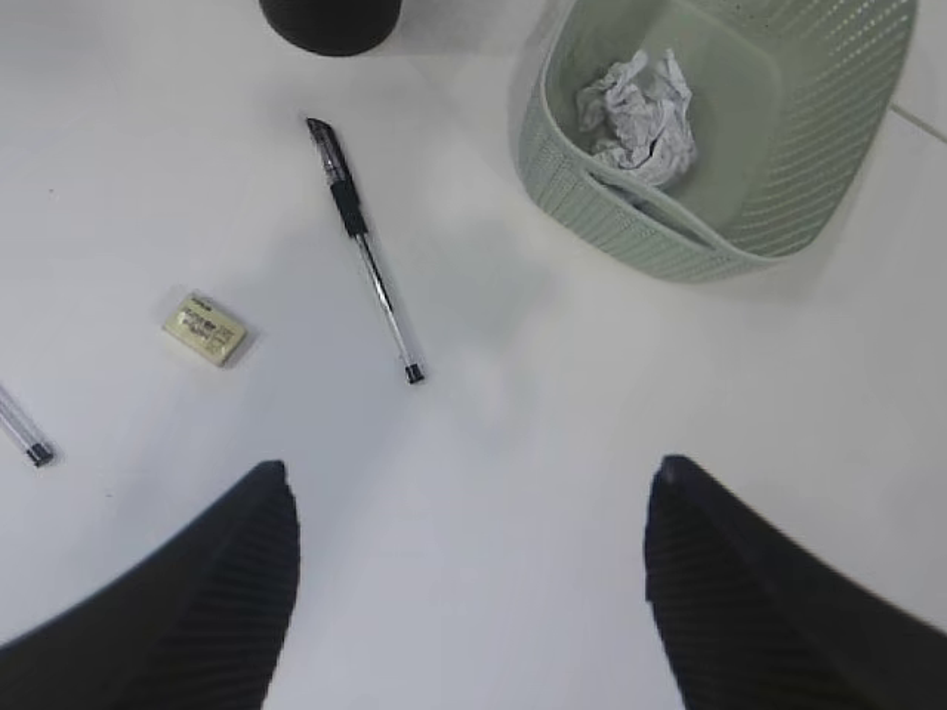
To line up with the crumpled paper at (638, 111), the gripper must shift right.
Depth-wise, along the approach, the crumpled paper lies in front of the fingers by 30 cm.
From the wrist cam's viewpoint, getting the tool on the crumpled paper means going up.
